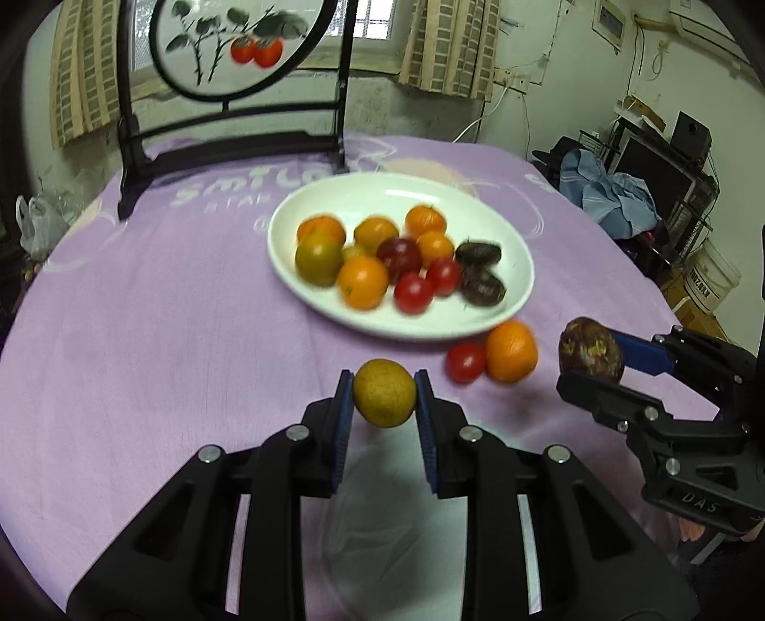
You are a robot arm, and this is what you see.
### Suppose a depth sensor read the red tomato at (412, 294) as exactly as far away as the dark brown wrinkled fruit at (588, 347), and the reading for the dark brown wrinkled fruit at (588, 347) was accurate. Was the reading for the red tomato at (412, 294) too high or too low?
too low

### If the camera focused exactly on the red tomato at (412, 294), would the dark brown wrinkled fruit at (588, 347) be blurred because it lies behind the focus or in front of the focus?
in front of the focus

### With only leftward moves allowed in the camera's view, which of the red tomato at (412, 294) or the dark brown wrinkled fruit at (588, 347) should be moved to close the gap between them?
the dark brown wrinkled fruit

